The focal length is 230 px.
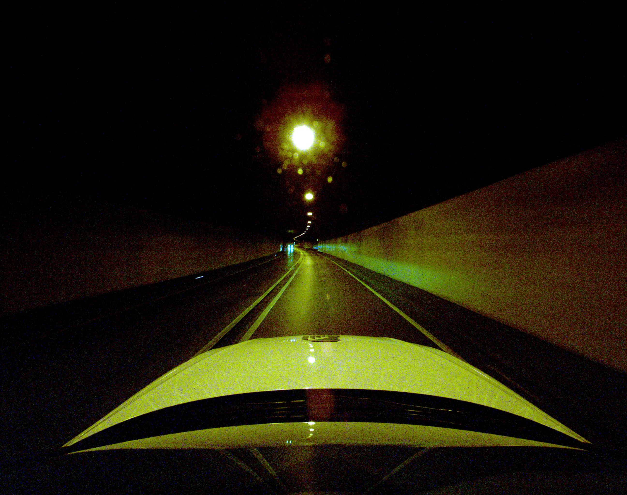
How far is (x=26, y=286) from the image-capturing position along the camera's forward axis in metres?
4.94

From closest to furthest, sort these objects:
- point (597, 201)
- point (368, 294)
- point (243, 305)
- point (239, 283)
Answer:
point (597, 201)
point (243, 305)
point (368, 294)
point (239, 283)

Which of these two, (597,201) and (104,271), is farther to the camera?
(104,271)

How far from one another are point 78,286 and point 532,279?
32.3ft

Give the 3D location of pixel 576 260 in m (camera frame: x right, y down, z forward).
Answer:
(3.40, 0.19, 3.09)

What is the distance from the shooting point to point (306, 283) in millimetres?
9820

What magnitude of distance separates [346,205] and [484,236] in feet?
50.7

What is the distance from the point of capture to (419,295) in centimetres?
642

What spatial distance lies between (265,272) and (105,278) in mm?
7946

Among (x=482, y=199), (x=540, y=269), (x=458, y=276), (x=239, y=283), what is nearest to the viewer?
(x=540, y=269)

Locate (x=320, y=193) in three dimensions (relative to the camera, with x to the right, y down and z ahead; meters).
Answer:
(0.19, -3.19, 14.35)

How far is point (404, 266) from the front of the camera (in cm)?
921

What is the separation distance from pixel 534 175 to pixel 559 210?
71 centimetres

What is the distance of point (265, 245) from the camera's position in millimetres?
30323

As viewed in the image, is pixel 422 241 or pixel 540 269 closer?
pixel 540 269

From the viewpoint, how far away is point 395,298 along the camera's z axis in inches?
264

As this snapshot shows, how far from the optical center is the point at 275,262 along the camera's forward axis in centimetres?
2297

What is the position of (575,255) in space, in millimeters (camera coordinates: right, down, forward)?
(3417, 118, 3113)

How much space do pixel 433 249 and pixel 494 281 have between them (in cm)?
252

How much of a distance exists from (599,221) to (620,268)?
0.58m

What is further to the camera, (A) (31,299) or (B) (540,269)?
(A) (31,299)

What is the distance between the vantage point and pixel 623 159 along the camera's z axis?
2621mm

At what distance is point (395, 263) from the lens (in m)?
10.3
